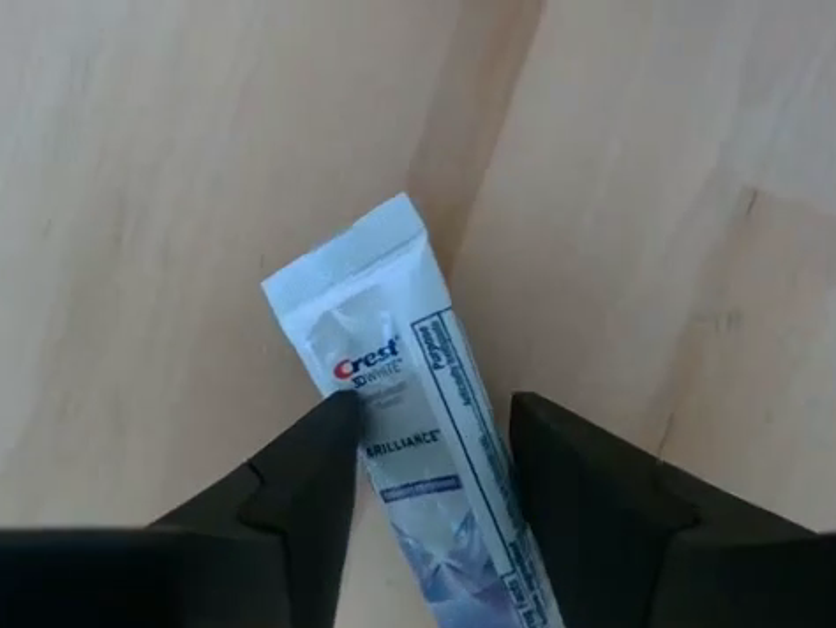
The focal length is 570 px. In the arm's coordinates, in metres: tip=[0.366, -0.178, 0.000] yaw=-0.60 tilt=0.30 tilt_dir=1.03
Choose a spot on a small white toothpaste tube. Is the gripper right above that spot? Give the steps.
Small white toothpaste tube: at (358, 299)
Going straight down, the gripper lands at: (438, 422)
Error right in the image ≈ -0.015 m
Error up in the image ≈ 0.024 m
Image right, in the arm's axes = (cos(yaw), sin(yaw)) = (cos(-0.60), sin(-0.60)) = (0.825, -0.565)
Image up, in the arm's axes = (-sin(yaw), cos(yaw)) = (0.565, 0.825)
Move = error right × image right + error up × image up = -0.015 × (0.825, -0.565) + 0.024 × (0.565, 0.825) = (0.001, 0.028) m
Target = tip + move = (0.366, -0.178) + (0.001, 0.028) = (0.367, -0.150) m
Distance to move = √(0.001² + 0.028²) = 0.028 m
Lined up (within 0.02 m)? 0.028 ≥ 0.02, so no
